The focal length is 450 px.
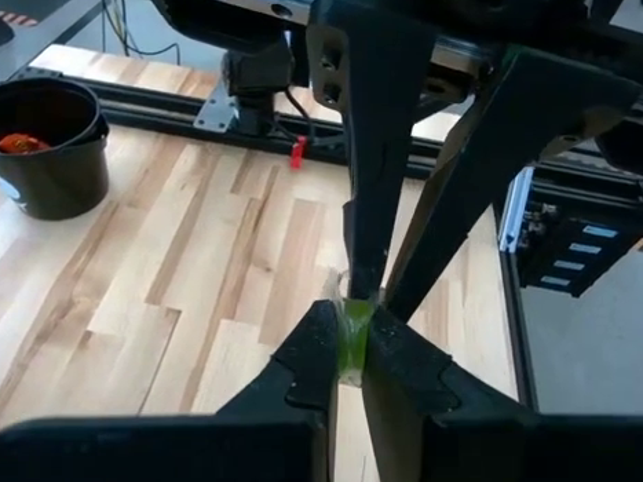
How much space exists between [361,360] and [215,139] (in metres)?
0.612

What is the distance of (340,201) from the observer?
0.610 meters

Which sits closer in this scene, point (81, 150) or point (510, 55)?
point (510, 55)

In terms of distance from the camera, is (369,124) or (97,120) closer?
(369,124)

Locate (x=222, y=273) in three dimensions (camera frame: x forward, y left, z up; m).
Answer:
(0.512, 0.115, -0.037)

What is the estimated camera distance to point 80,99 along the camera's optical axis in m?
0.528

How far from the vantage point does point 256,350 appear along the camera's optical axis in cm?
45.7

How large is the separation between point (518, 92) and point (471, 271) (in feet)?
1.587

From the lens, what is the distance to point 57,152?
447 mm

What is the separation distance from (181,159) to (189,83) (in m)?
0.190

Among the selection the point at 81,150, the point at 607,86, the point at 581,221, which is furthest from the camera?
the point at 581,221

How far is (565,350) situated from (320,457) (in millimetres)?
1882

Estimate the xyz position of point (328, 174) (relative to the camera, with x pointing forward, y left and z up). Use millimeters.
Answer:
(642, -9, 96)

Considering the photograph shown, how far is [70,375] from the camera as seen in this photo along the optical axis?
417 mm

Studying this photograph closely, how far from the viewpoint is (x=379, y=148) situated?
0.359 ft

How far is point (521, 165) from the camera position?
0.108m

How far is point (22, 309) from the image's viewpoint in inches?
17.84

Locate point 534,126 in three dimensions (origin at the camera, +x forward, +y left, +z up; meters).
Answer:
(0.103, -0.049, 0.026)

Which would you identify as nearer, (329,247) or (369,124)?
(369,124)

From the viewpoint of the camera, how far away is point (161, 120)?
0.649m

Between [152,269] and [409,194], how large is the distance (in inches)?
14.32

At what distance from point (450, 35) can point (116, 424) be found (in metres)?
0.118

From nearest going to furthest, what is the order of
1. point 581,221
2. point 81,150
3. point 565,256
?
point 81,150, point 581,221, point 565,256
